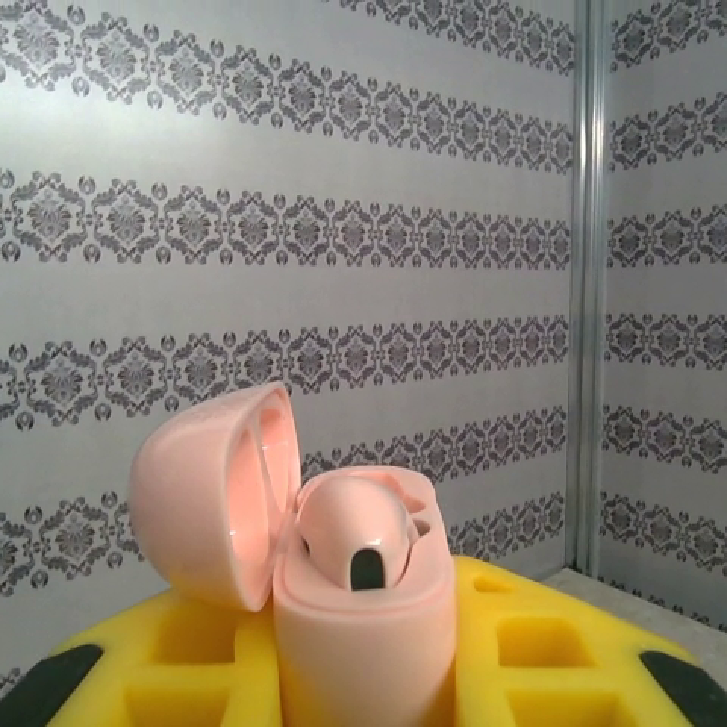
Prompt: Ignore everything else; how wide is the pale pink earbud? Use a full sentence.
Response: Measured across, the pale pink earbud comes to 0.014 m.

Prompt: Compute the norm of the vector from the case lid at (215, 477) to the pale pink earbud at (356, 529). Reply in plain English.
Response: Straight-line distance, the case lid at (215, 477) to the pale pink earbud at (356, 529): 0.016 m.

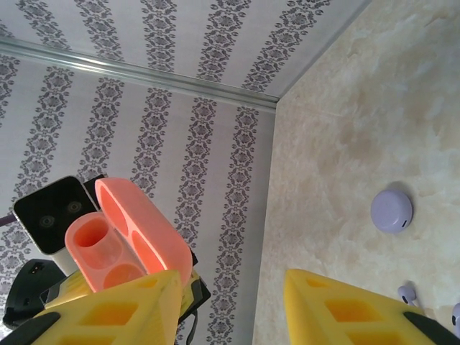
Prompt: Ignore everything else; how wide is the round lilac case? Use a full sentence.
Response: Measured across, the round lilac case comes to 0.044 m.

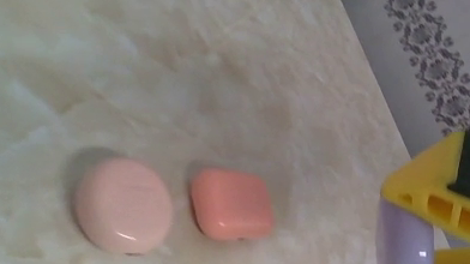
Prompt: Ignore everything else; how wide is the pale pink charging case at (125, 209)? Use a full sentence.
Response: Measured across, the pale pink charging case at (125, 209) comes to 0.047 m.

